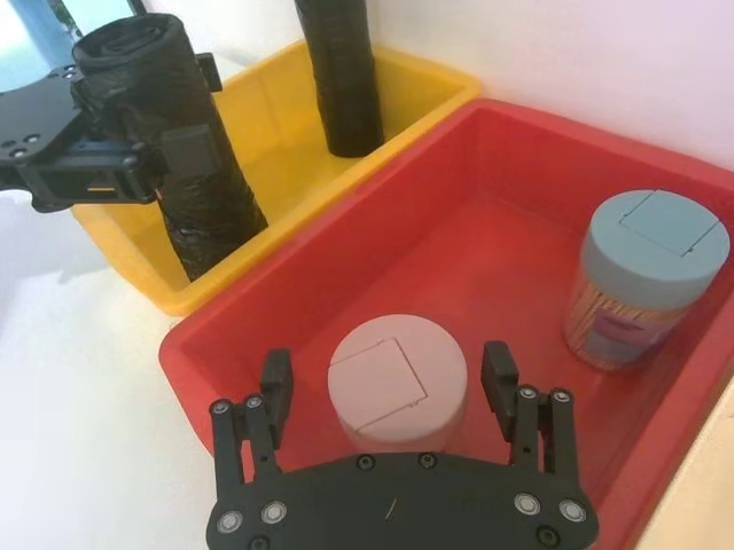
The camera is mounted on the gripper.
### Is the point at (682, 203) nearer than 30 cm to the camera or not? (yes/no)
Yes

### what is distance of the point at (57, 84) to the camera
(Unit: centimeters) Just the number.
20.3

### What is the direct line distance between the point at (651, 209) and the point at (442, 123) (centimeters)? Just the number.
13.7

### Tell me which of the point at (606, 18) and the point at (439, 210) is more distant from the lens.
point at (439, 210)

### What distance is the point at (651, 209) from the camera at (centimeters)? Just the number.
18.3

### Can you tell how far the point at (442, 123) is from the camera (centimeters)? Just the number.
27.9

